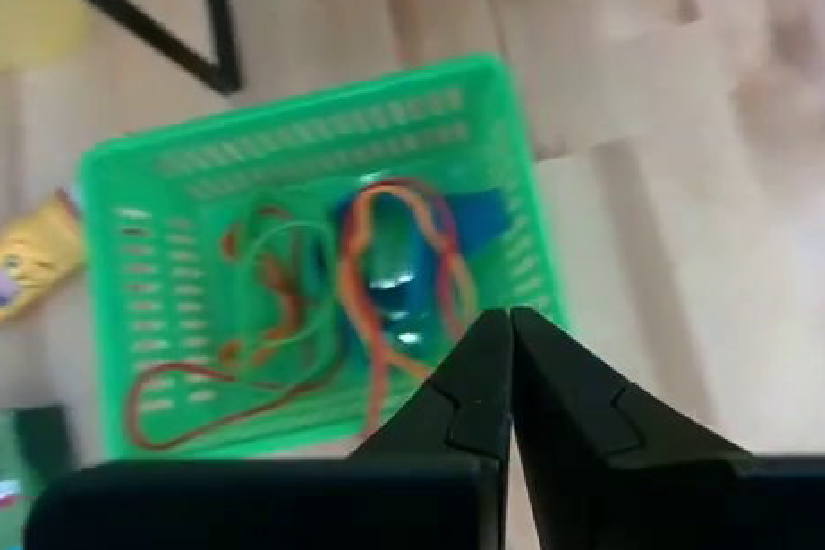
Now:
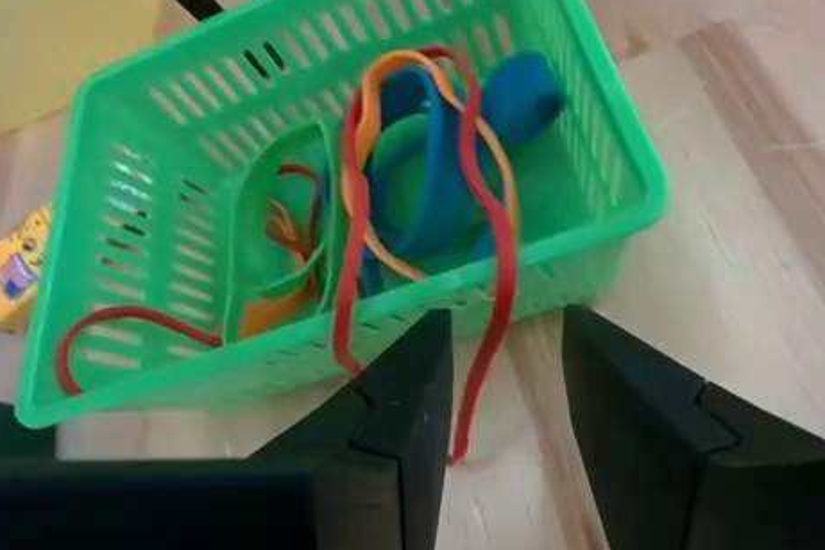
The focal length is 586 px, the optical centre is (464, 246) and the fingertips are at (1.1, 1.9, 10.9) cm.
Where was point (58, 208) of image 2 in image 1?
[91, 274]
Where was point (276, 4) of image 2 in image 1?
[282, 113]
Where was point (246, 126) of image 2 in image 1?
[228, 176]
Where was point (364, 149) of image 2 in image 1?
[359, 253]
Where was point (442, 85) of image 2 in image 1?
[427, 222]
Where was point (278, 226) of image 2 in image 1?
[264, 268]
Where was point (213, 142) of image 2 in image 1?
[196, 186]
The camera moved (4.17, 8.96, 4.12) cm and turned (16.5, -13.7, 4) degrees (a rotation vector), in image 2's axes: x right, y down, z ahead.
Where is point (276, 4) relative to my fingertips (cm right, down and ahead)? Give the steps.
In image 1: (282, 113)
Lens distortion: small
With the camera's turn undone = (282, 113) rotated by (-16.5, 13.7, -4) degrees = (428, 294)
Parallax in y = 294 - 4 = 290 px
Pixels from centre = 294 - 246 = 48 px
Depth = (focal length * move down - pixels from centre * move ahead) / parallax = (586 * 8.96 - 48 * 4.12) / 290 = (5250.56 - 197.76) / 290 = 5052.8 / 290 = 17.4 cm
Right of the camera = (x - centre x) * depth / focal length = (276 - 464) * 17.4 / 586 = -5.6 cm
Down from the camera = (y - centre y) * depth / focal length = (4 - 246) * 17.4 / 586 = -7.2 cm
Offset = (right, down, depth) - fingertips = (-5.6, -7.2, 17.4) - (1.1, 1.9, 10.9) = (-6.7, -9.1, 6.5) cm
Is that point where the fingertips would close? no
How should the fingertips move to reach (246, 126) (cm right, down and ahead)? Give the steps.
In image 1: (228, 176)
Lens distortion: small
With the camera's turn undone = (228, 176) rotated by (-16.5, 13.7, -4) degrees = (380, 357)
Parallax in y = 357 - 126 = 231 px
Pixels from centre = 357 - 246 = 111 px
Depth = (focal length * move down - pixels from centre * move ahead) / parallax = (586 * 8.96 - 111 * 4.12) / 231 = (5250.56 - 457.32) / 231 = 4793.24 / 231 = 20.7 cm
Right of the camera = (x - centre x) * depth / focal length = (246 - 464) * 20.7 / 586 = -7.7 cm
Down from the camera = (y - centre y) * depth / focal length = (126 - 246) * 20.7 / 586 = -4.2 cm
Offset = (right, down, depth) - fingertips = (-7.7, -4.2, 20.7) - (1.1, 1.9, 10.9) = (-8.8, -6.1, 9.8) cm
Is that point where the fingertips would close? no
